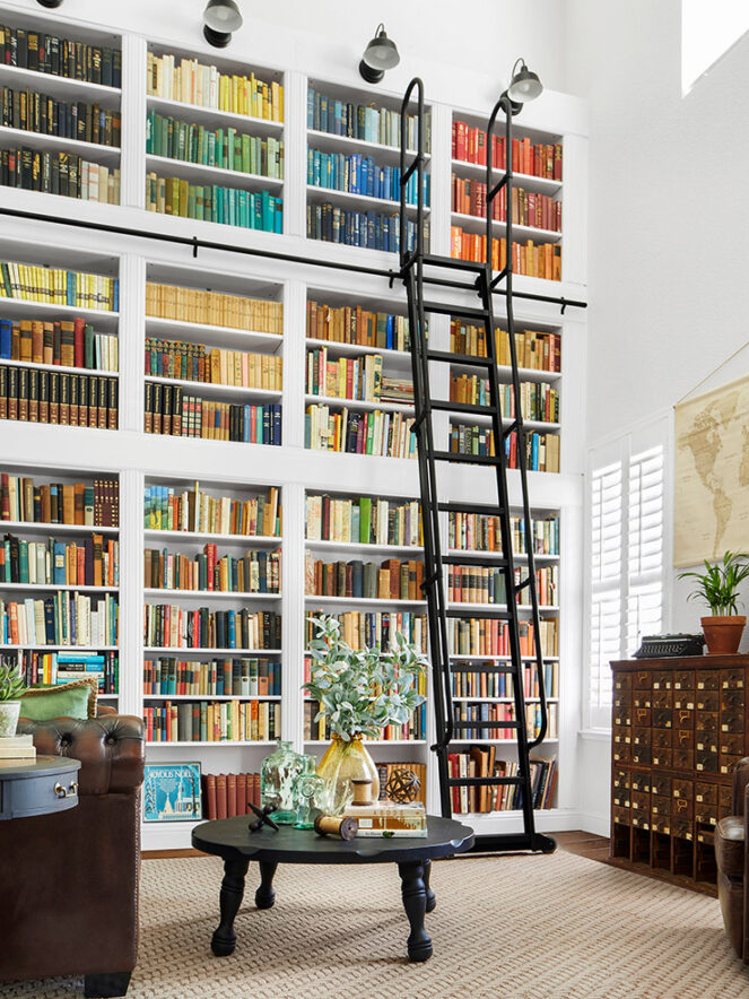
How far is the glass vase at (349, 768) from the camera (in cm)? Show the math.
Opposite edges: (338, 738), (338, 813)
True size ≈ 26.0 cm
Size in the image = 813 − 738 = 75 px
Focal length ≈ 1060 px
Depth = focal length × true size ÷ size in the image = 1060 × 26.0 ÷ 75 = 367.5 cm
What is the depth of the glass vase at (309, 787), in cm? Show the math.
Opposite edges: (308, 754), (307, 829)
True size ≈ 25.6 cm
Size in the image = √((308 − 307)² + (829 − 754)²) = 75 px
Depth = focal length × true size ÷ size in the image = 1060 × 25.6 ÷ 75 = 361.8 cm
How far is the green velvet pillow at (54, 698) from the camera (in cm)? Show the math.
Opposite edges: (21, 700), (97, 697)
True size ≈ 22.3 cm
Size in the image = √((97 − 21)² + (700 − 697)²) = 76 px
Depth = focal length × true size ÷ size in the image = 1060 × 22.3 ÷ 76 = 311.0 cm
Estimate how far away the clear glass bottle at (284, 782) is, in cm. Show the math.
Opposite edges: (283, 741), (277, 822)
True size ≈ 28.3 cm
Size in the image = √((283 − 277)² + (822 − 741)²) = 81 px
Depth = focal length × true size ÷ size in the image = 1060 × 28.3 ÷ 81 = 370.3 cm
